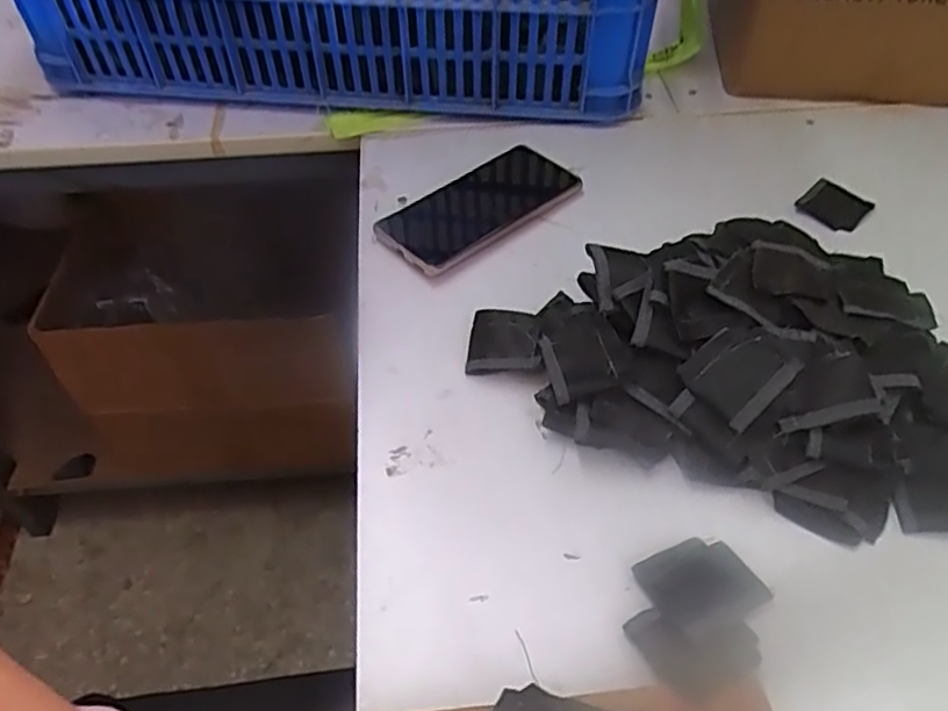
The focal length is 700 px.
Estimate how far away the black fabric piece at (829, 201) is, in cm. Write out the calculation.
Endpoints: (805, 192), (862, 221)
Actual span: about 5.1 cm
Apparent span = sqrt((862 - 805)^2 + (221 - 192)^2) = 64 px
Distance from the camera = focal length * actual span / apparent span = 700 * 5.1 / 64 = 55.8 cm
